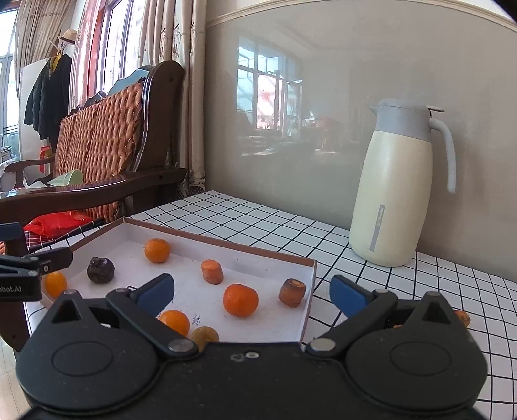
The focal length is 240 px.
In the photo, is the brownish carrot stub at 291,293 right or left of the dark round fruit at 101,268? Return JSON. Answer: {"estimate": "right"}
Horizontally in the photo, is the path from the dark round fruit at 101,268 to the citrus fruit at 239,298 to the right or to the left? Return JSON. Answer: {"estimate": "right"}
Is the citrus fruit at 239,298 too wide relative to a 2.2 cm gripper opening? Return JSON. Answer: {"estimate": true}
